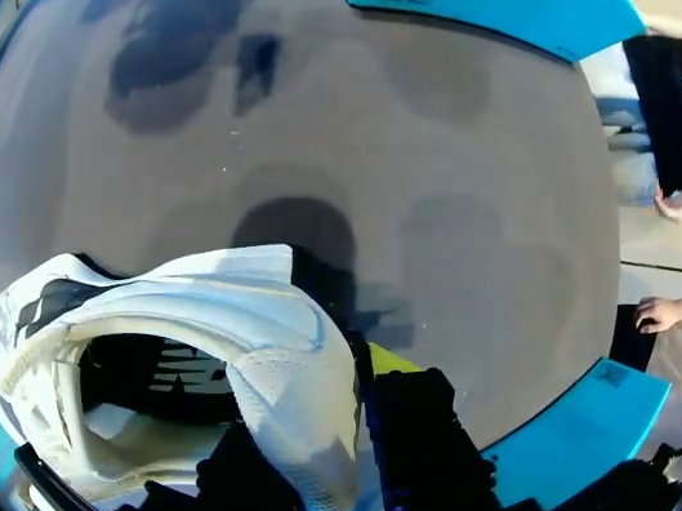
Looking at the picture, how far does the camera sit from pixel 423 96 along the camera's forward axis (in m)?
0.153

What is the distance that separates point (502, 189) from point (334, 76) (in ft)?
0.460

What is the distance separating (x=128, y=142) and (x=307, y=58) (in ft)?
0.419

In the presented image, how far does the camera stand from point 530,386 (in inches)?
7.84

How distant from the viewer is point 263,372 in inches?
2.63

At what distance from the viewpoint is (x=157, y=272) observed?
0.130 meters

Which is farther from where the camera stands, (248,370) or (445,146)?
(445,146)

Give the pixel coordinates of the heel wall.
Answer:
(292,355)

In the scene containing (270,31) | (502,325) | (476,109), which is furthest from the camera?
(502,325)

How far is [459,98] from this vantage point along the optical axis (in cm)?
15.8

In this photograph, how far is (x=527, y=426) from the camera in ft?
0.659

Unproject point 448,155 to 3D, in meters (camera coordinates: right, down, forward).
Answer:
(0.070, -0.065, 0.160)

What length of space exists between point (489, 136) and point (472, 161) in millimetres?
30

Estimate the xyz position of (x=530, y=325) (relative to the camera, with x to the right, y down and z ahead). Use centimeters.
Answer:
(16.3, 6.3, 18.8)

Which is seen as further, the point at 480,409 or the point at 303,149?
the point at 480,409

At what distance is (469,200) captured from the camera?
16.5 cm

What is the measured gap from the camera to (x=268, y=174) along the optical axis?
142 mm
